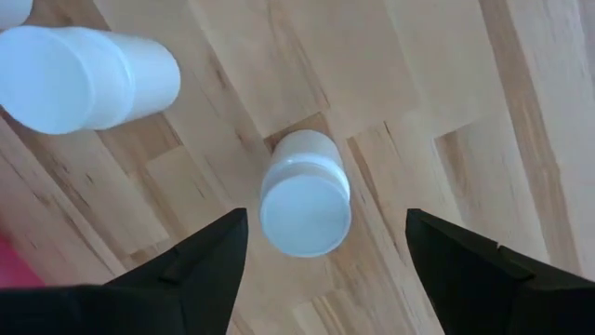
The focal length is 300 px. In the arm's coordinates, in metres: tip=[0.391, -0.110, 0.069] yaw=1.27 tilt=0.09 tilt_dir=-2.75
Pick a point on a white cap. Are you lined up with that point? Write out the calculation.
White cap: at (305, 214)
Spot straight below the gripper: (329, 212)
Gap right in the picture: about -0.009 m
Gap up in the picture: about -0.001 m
Picture right, in the arm's axes = (cos(yaw), sin(yaw)) = (cos(1.27), sin(1.27)) = (0.296, 0.955)
Picture up, in the arm's axes = (-sin(yaw), cos(yaw)) = (-0.955, 0.296)
Move = gap right * picture right + gap up * picture up = -0.009 * (0.296, 0.955) + (-0.001) * (-0.955, 0.296) = (-0.002, -0.009) m
Goal = tip + move = (0.391, -0.110) + (-0.002, -0.009) = (0.389, -0.119) m
Length of the move = sqrt((-0.002)^2 + (-0.009)^2) = 0.009 m
Lined up (within 0.02 m)? 0.009 < 0.02, so yes
